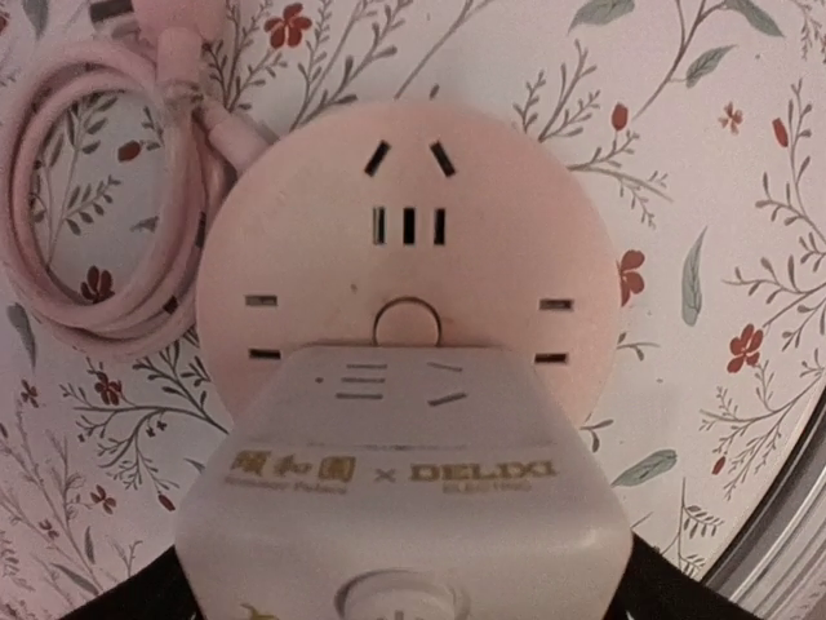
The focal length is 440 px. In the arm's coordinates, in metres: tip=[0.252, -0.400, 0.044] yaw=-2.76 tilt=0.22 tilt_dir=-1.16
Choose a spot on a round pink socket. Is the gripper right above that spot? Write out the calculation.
Round pink socket: at (405, 247)
Spot straight below the gripper: (412, 442)
Gap right in the picture ≈ -0.002 m
Gap up in the picture ≈ 0.063 m
Picture right, in the arm's axes = (cos(yaw), sin(yaw)) = (cos(-2.76), sin(-2.76)) = (-0.928, -0.372)
Picture up, in the arm's axes = (-sin(yaw), cos(yaw)) = (0.372, -0.928)
Move = gap right × picture right + gap up × picture up = -0.002 × (-0.928, -0.372) + 0.063 × (0.372, -0.928) = (0.025, -0.058) m
New position = tip + move = (0.252, -0.400) + (0.025, -0.058) = (0.277, -0.458) m
Length of the move = √(0.025² + (-0.058)²) = 0.063 m
Lined up (within 0.02 m)? 0.063 ≥ 0.02, so no
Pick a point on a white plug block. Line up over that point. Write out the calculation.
White plug block: at (399, 491)
Spot straight below the gripper: (412, 442)
Gap right in the picture ≈ -0.001 m
Gap up in the picture ≈ 0.041 m, after correcting for the viewing angle (in raw pixels, the point is below the landing spot)
Picture right, in the arm's axes = (cos(yaw), sin(yaw)) = (cos(-2.76), sin(-2.76)) = (-0.928, -0.372)
Picture up, in the arm's axes = (-sin(yaw), cos(yaw)) = (0.372, -0.928)
Move = gap right × picture right + gap up × picture up = -0.001 × (-0.928, -0.372) + 0.041 × (0.372, -0.928) = (0.016, -0.038) m
New position = tip + move = (0.252, -0.400) + (0.016, -0.038) = (0.268, -0.438) m
Length of the move = √(0.016² + (-0.038)²) = 0.041 m
Lined up already (within 0.02 m)? 0.041 ≥ 0.02, so no
